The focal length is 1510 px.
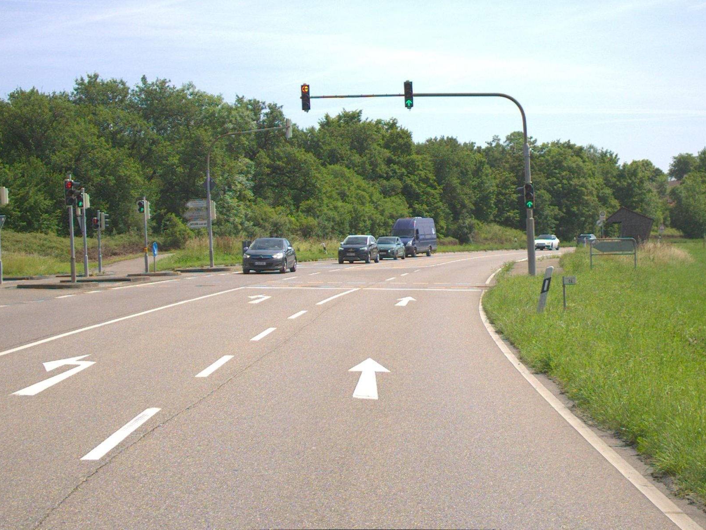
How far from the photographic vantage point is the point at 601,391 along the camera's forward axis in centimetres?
1373

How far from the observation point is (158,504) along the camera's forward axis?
28.8 ft

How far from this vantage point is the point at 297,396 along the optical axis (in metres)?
14.6

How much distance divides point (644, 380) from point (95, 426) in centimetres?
494

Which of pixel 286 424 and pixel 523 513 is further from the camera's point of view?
pixel 286 424

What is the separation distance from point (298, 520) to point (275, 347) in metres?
12.7

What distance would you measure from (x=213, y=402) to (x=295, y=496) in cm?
501

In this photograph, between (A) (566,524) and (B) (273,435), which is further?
(B) (273,435)

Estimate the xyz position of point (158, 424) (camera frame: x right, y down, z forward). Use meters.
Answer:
(-1.59, 1.29, 12.36)

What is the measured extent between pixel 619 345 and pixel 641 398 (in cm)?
606

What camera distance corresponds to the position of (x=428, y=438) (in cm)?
1169

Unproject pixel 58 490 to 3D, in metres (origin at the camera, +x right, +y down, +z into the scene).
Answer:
(-1.78, 1.36, 9.18)

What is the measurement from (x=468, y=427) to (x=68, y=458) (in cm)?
356

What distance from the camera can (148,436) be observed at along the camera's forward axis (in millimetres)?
11626

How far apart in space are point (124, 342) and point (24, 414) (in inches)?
341

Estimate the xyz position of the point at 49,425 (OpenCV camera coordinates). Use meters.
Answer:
(-2.44, 1.28, 12.20)

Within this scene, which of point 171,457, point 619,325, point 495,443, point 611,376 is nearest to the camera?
point 171,457

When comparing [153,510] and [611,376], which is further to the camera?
[611,376]

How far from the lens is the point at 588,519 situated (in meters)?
8.43

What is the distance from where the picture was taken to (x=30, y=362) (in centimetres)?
1824

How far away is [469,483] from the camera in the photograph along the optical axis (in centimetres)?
962

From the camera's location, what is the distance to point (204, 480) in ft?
31.5

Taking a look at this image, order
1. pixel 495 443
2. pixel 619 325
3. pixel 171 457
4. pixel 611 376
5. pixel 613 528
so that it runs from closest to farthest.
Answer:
1. pixel 613 528
2. pixel 171 457
3. pixel 495 443
4. pixel 611 376
5. pixel 619 325
